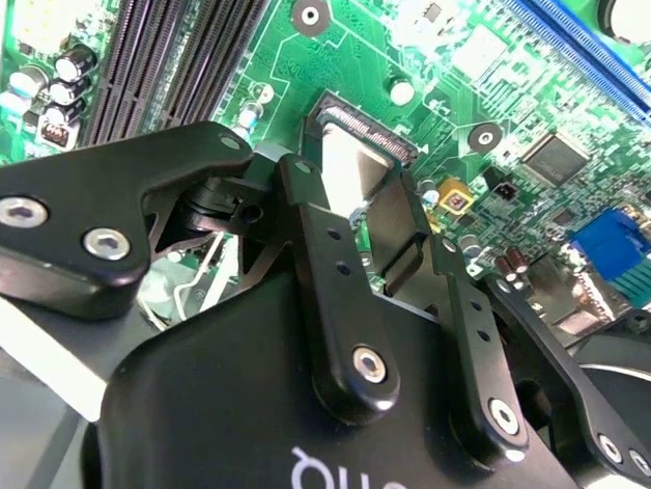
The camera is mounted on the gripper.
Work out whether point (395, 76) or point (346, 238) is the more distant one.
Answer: point (395, 76)
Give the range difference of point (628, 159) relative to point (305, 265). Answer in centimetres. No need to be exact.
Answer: 7
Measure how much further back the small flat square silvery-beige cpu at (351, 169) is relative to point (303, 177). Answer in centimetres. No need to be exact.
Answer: 4
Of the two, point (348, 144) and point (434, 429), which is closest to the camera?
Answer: point (434, 429)
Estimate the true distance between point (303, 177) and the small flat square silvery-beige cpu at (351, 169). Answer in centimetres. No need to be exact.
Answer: 5
